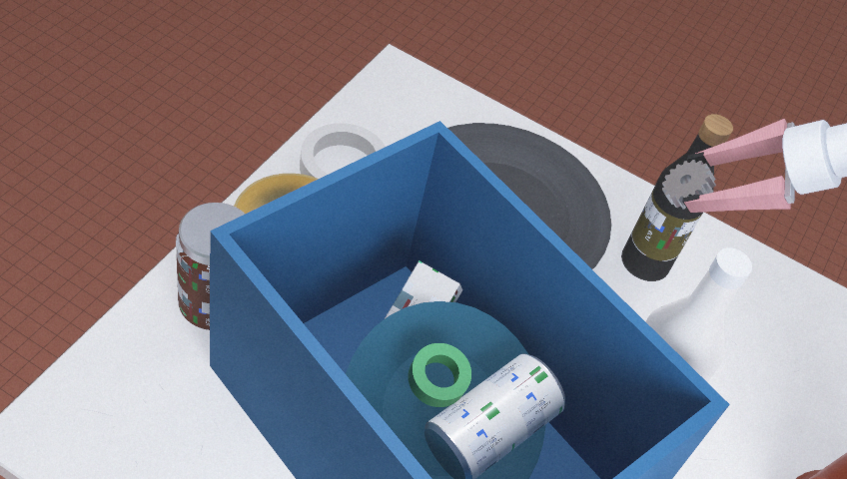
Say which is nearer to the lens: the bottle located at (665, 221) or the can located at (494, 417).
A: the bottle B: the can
B: the can
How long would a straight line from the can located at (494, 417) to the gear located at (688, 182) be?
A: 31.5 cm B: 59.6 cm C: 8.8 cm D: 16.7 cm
A: 31.5 cm
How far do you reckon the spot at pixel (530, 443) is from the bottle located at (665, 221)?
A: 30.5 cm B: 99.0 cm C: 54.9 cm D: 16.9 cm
A: 30.5 cm
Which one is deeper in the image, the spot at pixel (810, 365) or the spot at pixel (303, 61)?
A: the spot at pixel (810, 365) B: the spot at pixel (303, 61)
B: the spot at pixel (303, 61)
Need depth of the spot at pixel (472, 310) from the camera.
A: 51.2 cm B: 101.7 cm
B: 101.7 cm
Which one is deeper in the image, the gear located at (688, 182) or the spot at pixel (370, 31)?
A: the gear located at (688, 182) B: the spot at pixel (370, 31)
B: the spot at pixel (370, 31)
